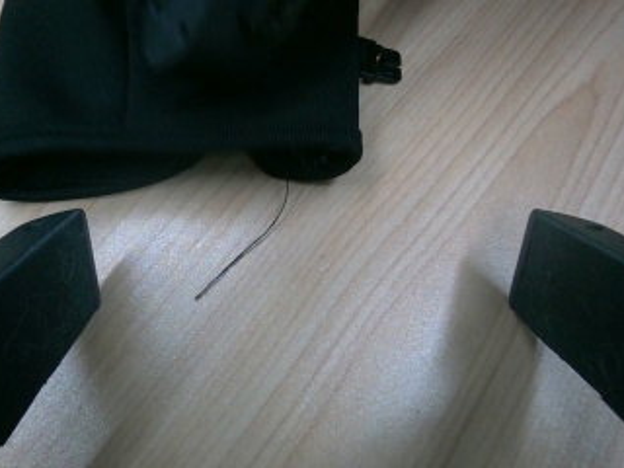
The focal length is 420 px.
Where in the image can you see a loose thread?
(250, 248)

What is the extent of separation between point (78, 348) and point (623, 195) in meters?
0.135

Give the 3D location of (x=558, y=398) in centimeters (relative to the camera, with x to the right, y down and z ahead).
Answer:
(5.1, 3.4, 9.2)

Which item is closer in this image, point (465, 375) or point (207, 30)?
point (207, 30)

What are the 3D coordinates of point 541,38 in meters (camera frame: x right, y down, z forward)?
(0.069, -0.059, 0.133)

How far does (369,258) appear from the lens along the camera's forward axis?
0.101m

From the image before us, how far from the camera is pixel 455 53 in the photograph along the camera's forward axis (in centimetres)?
12.8

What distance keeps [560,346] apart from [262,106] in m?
0.073

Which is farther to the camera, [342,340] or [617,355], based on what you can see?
[342,340]

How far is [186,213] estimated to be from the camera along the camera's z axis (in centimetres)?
10.1

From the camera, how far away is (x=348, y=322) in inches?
3.72

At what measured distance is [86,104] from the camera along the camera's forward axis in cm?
8.7

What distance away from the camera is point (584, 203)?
0.111 m

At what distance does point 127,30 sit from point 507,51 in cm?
10.7

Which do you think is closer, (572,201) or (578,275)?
(578,275)

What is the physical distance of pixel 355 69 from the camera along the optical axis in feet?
0.319

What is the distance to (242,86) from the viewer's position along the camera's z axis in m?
0.089
